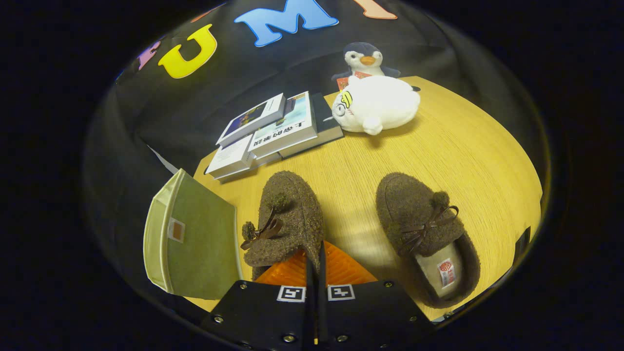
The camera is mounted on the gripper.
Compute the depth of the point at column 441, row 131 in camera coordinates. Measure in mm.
254 mm
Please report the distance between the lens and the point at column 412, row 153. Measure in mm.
258 mm
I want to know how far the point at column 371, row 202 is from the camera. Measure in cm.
24.3 cm
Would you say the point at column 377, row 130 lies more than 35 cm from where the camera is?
no
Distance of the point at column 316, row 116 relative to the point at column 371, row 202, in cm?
27.8 cm
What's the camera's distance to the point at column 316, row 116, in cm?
37.5 cm
